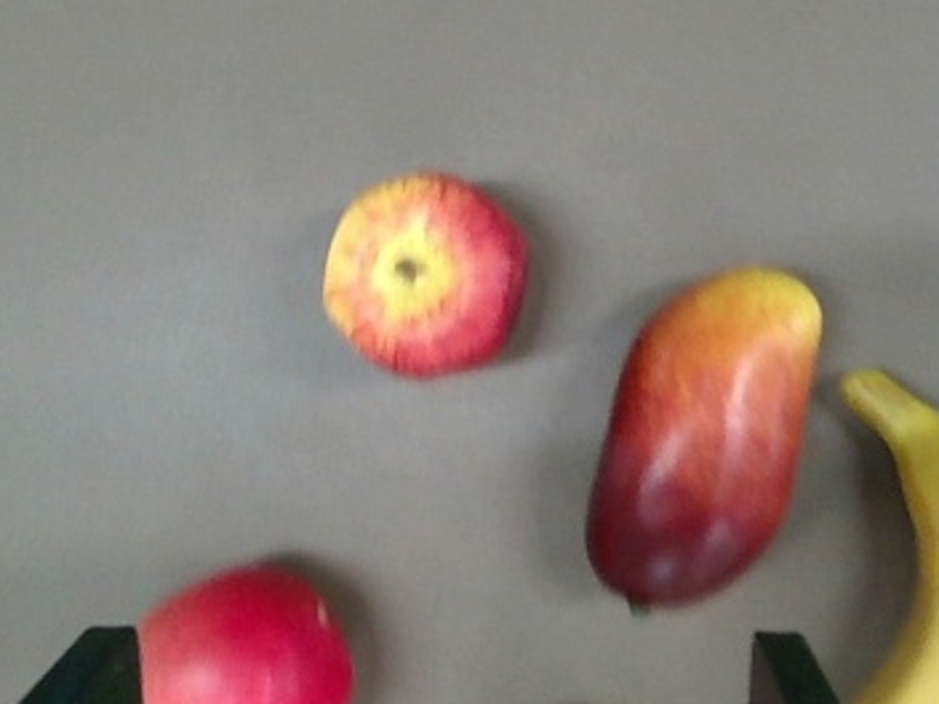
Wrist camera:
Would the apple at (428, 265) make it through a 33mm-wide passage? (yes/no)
No

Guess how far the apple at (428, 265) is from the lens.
About 333mm

